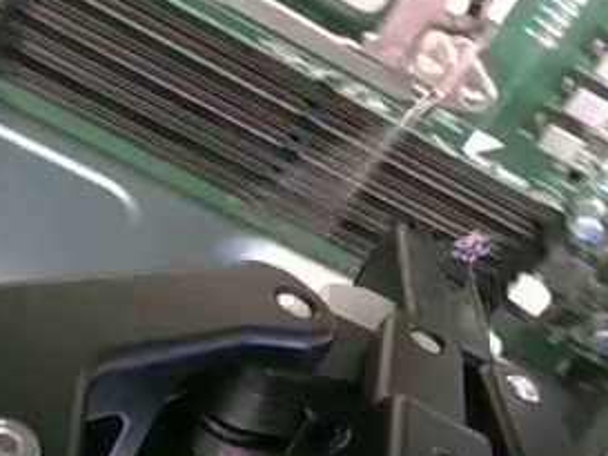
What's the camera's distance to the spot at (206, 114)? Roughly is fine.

0.22 meters.

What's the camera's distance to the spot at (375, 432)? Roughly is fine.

0.09 meters.

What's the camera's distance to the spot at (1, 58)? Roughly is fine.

0.21 meters.

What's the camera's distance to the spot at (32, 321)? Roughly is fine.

0.09 meters.

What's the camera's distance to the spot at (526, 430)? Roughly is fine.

0.11 meters.

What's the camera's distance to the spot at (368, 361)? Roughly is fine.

0.11 meters.

